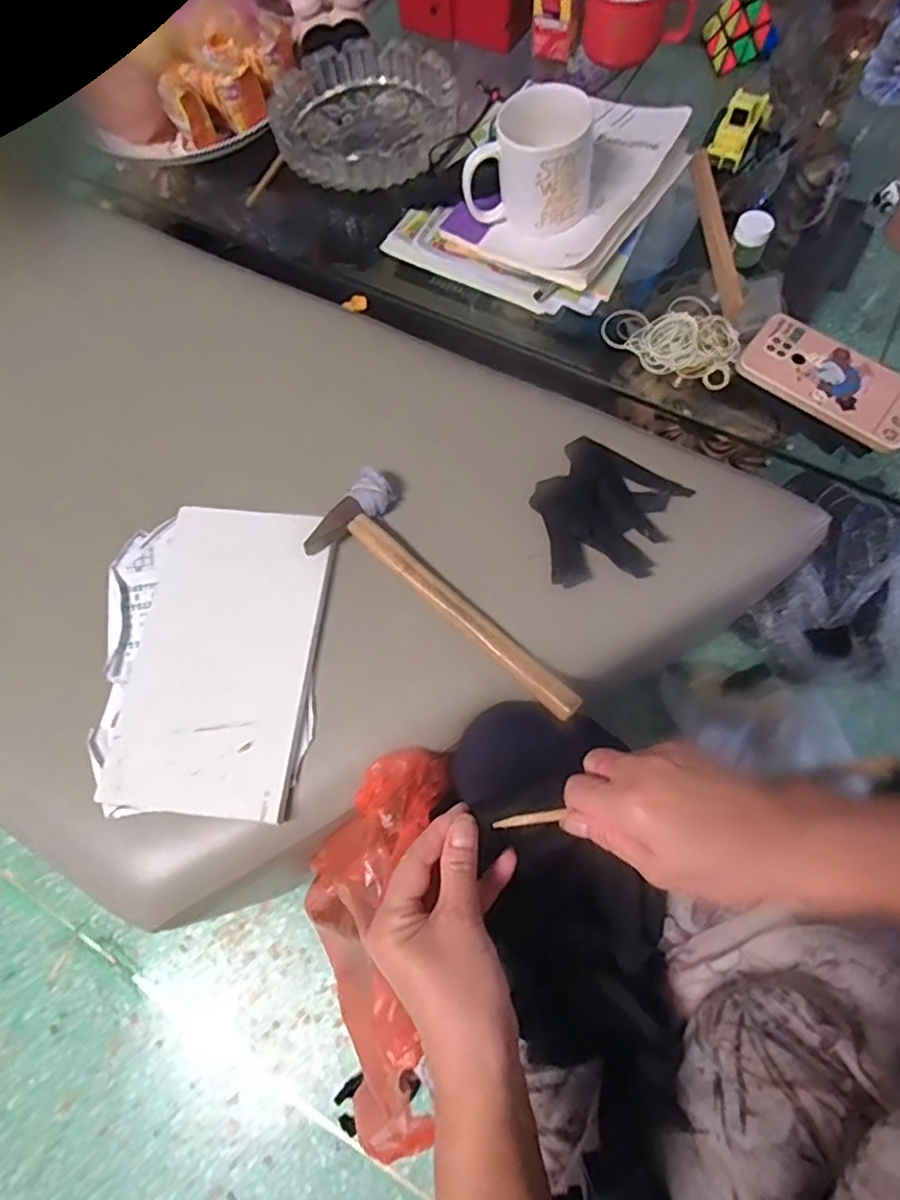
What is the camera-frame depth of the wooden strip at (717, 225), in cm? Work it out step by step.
Edges: (695, 154), (736, 319)
Real span across the line of sight ~ 18.9 cm
Apparent span = sqrt((736 - 695)**2 + (319 - 154)**2) = 170 px
Focal length ~ 620 px
Depth = focal length * real span / apparent span = 620 * 18.9 / 170 = 68.9 cm
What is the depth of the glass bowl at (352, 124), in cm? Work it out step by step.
Edges: (268, 113), (459, 113)
Real span across the line of sight ~ 23.3 cm
Apparent span = 459 - 268 = 191 px
Depth = focal length * real span / apparent span = 620 * 23.3 / 191 = 75.6 cm
